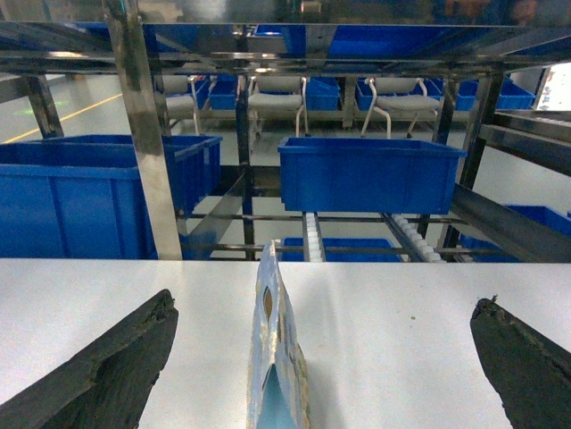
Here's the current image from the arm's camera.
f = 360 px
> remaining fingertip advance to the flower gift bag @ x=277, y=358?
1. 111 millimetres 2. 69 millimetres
2
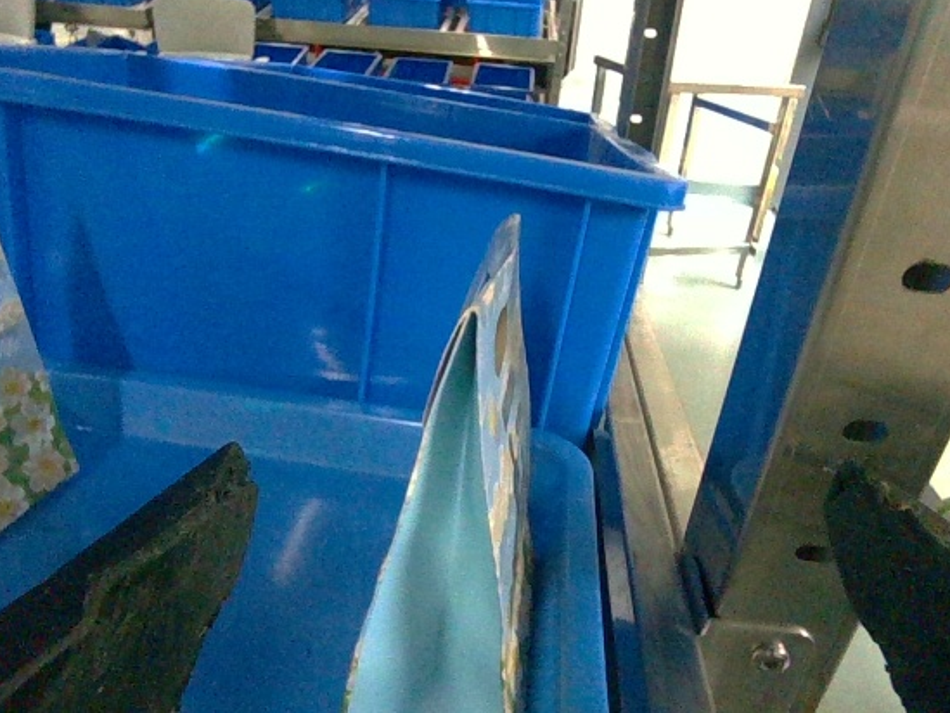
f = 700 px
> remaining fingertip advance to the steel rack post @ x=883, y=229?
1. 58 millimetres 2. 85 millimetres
2
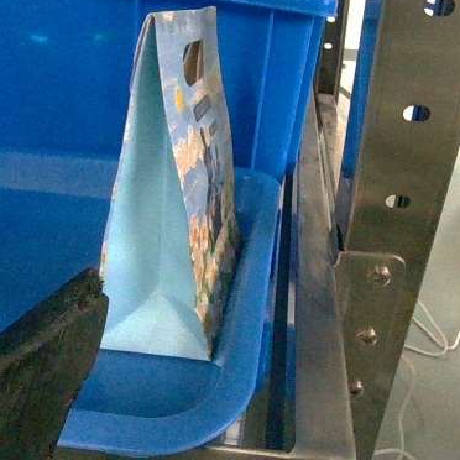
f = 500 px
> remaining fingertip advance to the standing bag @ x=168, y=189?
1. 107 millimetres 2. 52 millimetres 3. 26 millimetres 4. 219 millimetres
1
